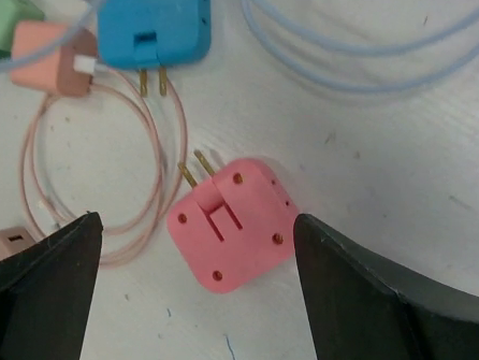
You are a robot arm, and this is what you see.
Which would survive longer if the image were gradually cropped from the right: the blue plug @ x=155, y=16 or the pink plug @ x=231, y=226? The blue plug
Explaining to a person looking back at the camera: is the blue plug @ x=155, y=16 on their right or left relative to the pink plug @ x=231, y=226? Right
